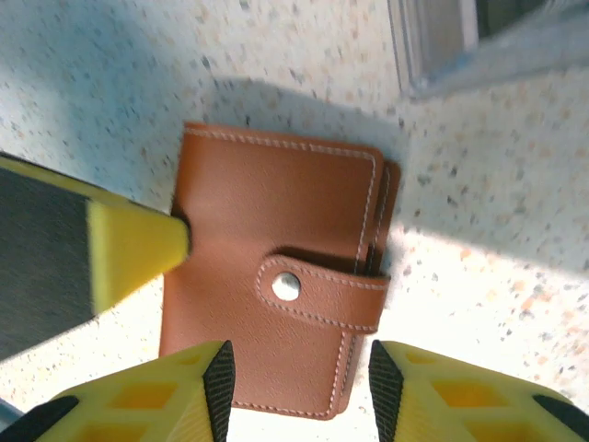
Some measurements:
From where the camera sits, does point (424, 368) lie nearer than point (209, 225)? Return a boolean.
true
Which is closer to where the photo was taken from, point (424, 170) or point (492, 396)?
point (492, 396)
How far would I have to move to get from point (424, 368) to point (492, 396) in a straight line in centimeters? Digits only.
1.3
